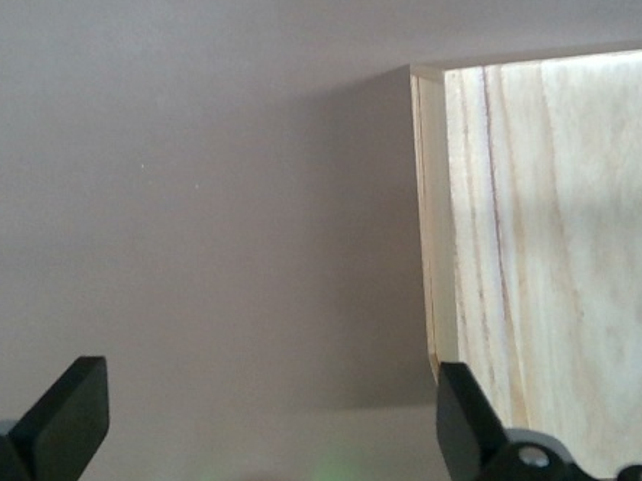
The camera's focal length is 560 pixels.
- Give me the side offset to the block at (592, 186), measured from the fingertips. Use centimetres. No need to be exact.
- About 21 centimeters to the right, I think.
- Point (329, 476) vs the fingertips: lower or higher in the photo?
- Point (329, 476) is lower in the photo.
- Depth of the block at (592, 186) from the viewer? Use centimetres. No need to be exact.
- 40 centimeters or so.
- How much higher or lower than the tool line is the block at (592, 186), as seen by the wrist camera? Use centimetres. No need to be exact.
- A correction of 4 centimeters up.
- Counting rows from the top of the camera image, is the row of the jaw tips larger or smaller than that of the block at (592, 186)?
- The row number is larger for the jaw tips.
